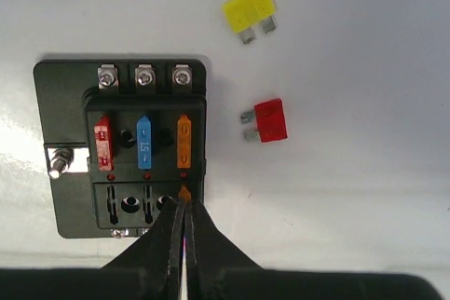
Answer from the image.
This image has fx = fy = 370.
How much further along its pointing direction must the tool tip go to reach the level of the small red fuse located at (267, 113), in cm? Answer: around 4.0 cm
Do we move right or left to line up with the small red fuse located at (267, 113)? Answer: right
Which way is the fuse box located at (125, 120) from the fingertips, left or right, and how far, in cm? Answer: 2.0 cm to the left
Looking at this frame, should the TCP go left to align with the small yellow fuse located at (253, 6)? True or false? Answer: false
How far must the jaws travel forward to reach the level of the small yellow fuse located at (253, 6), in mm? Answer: around 59 mm
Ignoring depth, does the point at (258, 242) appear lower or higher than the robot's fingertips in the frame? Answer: lower
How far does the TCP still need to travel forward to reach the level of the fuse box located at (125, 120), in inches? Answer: around 0.9 in
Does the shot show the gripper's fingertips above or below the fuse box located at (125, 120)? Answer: below
